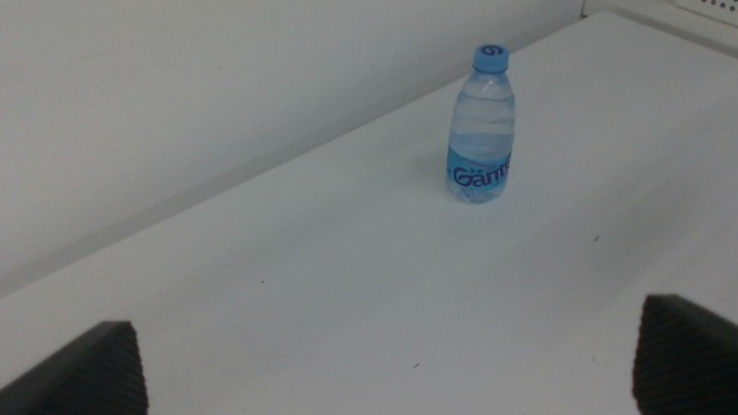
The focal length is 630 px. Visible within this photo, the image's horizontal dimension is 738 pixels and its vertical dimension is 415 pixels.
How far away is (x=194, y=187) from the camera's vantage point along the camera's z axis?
698 millimetres

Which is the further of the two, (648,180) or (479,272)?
(648,180)

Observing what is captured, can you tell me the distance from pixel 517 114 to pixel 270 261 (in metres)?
0.344

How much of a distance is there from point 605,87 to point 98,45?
0.577 m

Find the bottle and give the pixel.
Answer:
(482, 131)

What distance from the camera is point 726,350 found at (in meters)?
0.094

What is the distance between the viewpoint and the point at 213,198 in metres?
0.665

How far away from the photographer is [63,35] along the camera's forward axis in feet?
1.724

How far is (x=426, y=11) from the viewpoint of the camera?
2.549ft

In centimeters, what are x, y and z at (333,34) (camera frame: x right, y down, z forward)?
(-4.0, -19.5, 70.6)

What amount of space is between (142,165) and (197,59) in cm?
12.2

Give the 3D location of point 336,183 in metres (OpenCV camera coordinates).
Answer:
(-0.035, -0.026, 0.673)

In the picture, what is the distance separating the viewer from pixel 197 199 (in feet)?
2.330

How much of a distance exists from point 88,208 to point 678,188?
0.594 m

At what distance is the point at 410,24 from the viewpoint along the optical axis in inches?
30.39

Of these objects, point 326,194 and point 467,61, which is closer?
point 326,194

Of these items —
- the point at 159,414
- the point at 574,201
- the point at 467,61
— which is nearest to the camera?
the point at 159,414

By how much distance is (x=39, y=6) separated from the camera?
502mm
